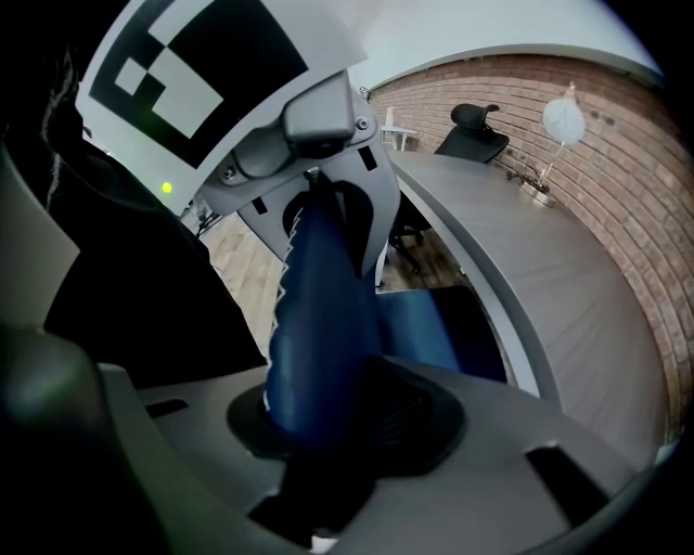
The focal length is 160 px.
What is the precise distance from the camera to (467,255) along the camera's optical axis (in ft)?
0.63

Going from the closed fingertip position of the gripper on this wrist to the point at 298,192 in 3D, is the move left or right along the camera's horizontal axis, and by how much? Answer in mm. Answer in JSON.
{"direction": "left", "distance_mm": 22}

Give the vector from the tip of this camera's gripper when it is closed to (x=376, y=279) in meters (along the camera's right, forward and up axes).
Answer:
(0.180, 0.844, 0.022)

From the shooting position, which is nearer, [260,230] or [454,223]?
[260,230]

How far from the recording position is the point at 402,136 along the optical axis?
1.35 meters

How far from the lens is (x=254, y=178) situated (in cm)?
7.2

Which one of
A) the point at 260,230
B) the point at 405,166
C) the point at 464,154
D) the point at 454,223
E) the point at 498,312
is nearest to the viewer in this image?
the point at 260,230

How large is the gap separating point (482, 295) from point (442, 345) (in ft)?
0.85

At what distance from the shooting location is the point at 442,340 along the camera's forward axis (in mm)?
387

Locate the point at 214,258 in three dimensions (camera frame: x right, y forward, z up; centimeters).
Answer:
(-120.8, 124.2, 13.8)

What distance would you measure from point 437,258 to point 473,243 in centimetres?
111.5

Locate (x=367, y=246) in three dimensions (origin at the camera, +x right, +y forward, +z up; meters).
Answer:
(0.015, 0.125, 0.021)

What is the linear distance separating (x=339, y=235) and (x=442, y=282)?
111.2 cm

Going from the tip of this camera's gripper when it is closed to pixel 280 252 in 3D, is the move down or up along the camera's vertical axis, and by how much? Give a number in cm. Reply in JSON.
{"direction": "up", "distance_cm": 6.9}

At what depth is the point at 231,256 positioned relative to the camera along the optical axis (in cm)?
124.6

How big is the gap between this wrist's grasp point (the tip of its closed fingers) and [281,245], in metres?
0.08

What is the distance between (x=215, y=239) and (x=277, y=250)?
191.4 centimetres

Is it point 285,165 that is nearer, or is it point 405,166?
point 285,165

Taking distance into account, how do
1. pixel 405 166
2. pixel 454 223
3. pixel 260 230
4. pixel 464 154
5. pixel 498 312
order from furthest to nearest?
pixel 464 154 → pixel 405 166 → pixel 454 223 → pixel 498 312 → pixel 260 230

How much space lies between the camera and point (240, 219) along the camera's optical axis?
1628 mm

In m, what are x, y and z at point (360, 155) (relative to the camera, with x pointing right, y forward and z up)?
(0.007, 0.079, 0.065)

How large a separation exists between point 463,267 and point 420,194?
0.16 m

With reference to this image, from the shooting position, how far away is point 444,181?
0.30m

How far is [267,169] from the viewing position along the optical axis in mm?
69

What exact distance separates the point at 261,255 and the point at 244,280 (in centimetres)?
25.9

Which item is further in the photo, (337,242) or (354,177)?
(337,242)

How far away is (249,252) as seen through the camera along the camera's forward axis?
1270mm
